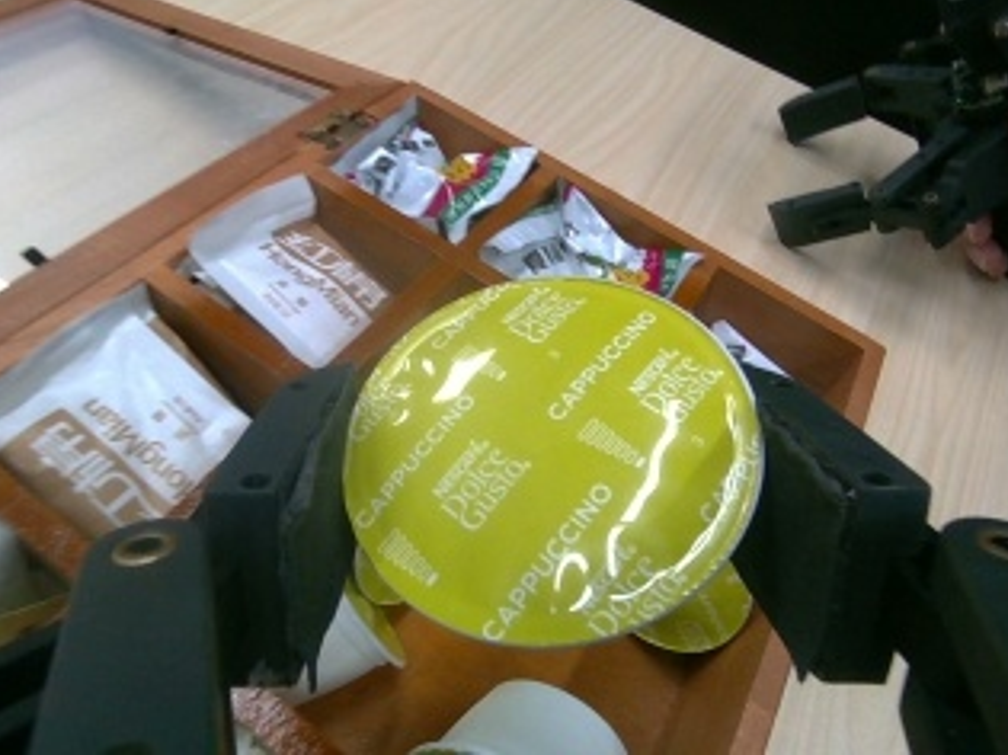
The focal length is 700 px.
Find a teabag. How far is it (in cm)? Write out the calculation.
Location: (107, 420)
Edges: (42, 347), (172, 505)
Size in pixels = √((172 - 42)² + (505 - 347)²) = 205 px
Real size ≈ 5.0 cm
Distance = focal length · real size / size in pixels = 700 · 5.0 / 205 = 17.1 cm
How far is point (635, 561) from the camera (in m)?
0.078
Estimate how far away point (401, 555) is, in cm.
8.3
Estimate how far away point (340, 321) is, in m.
0.204
